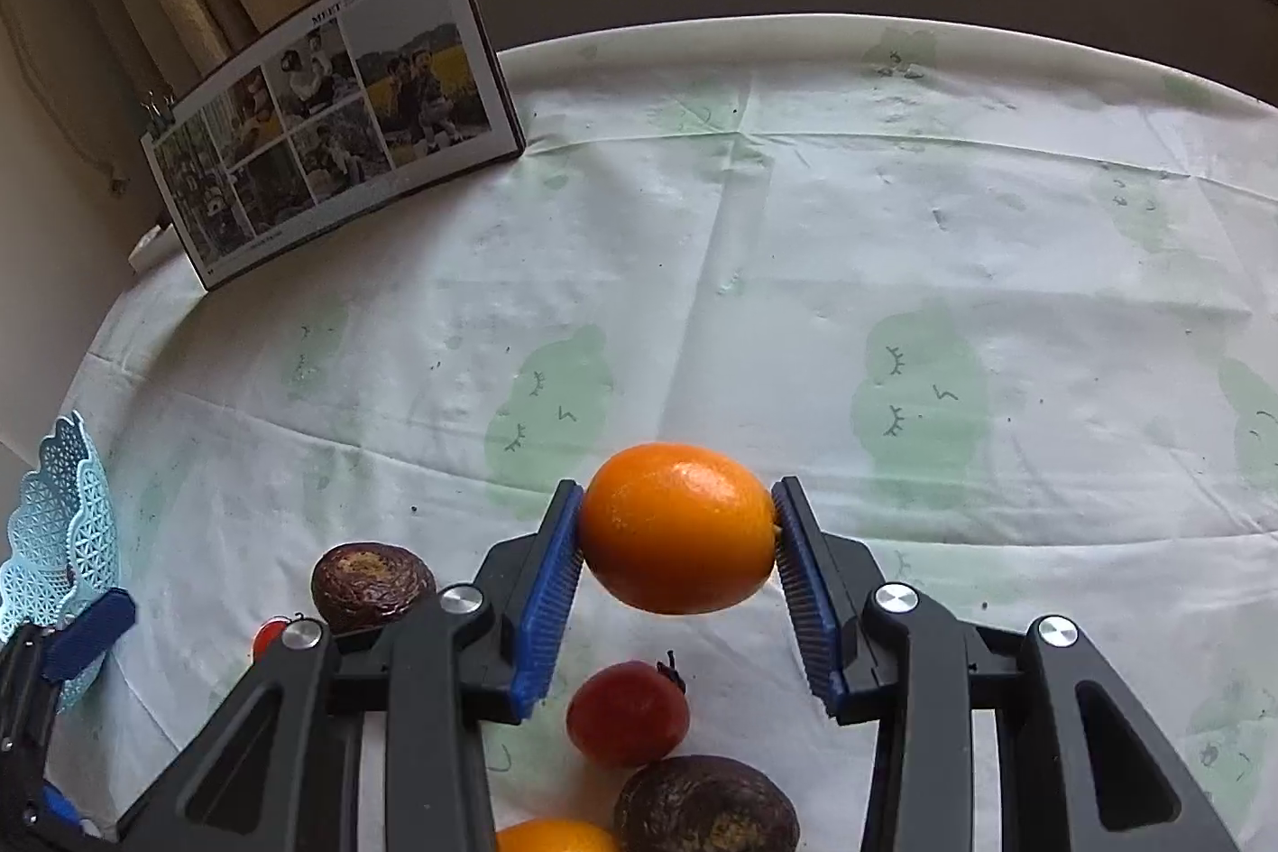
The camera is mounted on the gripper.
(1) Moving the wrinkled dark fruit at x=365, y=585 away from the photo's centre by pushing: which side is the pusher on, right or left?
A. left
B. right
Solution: B
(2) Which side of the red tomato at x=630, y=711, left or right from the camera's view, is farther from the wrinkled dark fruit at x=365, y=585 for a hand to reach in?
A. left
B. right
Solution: B
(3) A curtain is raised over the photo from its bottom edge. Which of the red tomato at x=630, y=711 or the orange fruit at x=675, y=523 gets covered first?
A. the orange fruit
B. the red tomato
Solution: B
